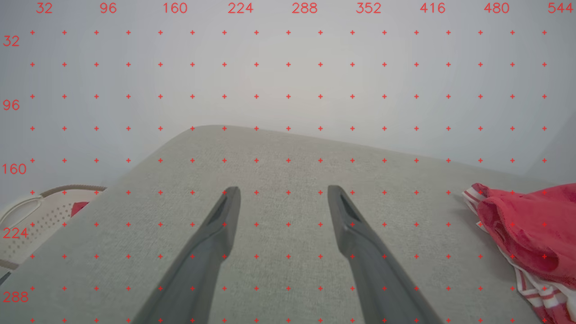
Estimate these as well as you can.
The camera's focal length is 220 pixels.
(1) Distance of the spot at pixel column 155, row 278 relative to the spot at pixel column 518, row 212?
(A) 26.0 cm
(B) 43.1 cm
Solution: B
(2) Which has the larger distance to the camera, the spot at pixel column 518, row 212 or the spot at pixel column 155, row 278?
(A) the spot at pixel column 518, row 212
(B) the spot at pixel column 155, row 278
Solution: A
